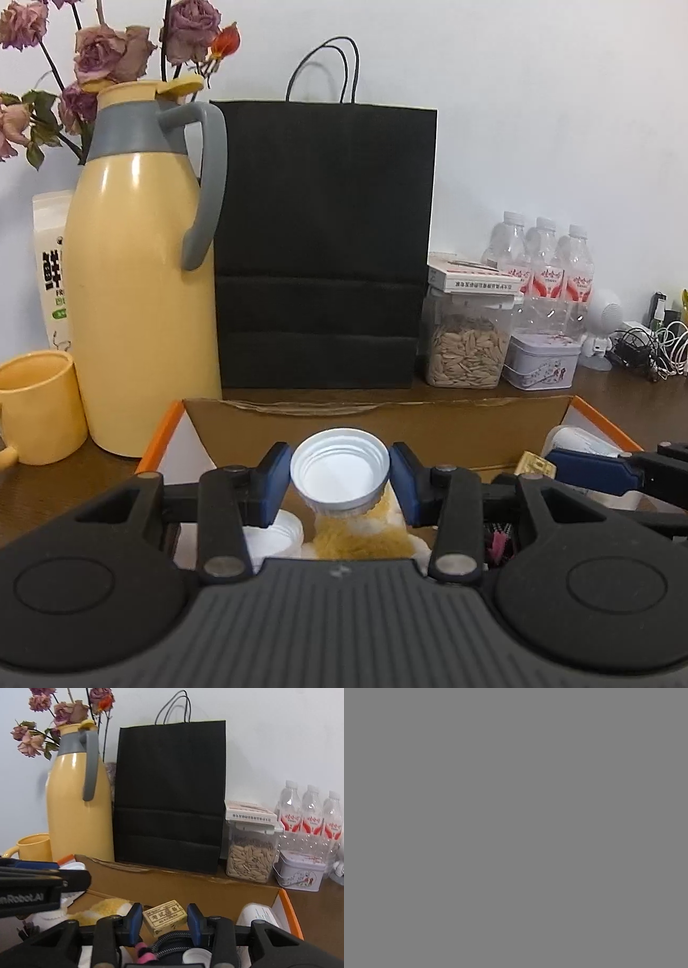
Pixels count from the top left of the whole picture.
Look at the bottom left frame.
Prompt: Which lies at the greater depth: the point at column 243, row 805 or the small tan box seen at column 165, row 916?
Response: point at column 243, row 805

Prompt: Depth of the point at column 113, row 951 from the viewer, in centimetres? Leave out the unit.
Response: 6.0

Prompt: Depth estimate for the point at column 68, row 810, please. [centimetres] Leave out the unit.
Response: 33.9

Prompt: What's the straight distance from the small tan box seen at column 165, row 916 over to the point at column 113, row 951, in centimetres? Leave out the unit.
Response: 7.9

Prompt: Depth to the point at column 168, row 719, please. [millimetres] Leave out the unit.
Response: 505

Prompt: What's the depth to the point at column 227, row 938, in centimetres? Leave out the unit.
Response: 7.2

